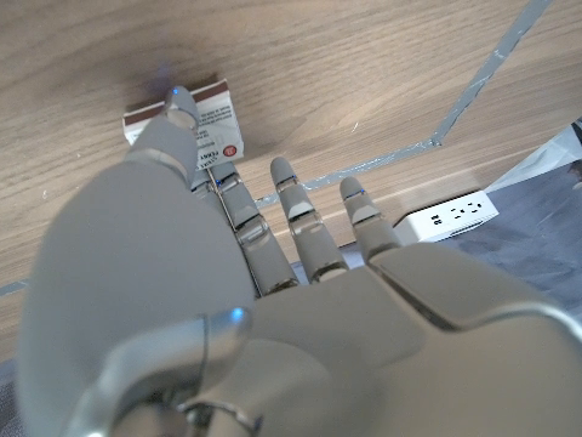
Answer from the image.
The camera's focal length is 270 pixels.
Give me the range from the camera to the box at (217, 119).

134 mm

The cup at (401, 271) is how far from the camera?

not in this picture

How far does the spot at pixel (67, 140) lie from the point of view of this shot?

125 mm

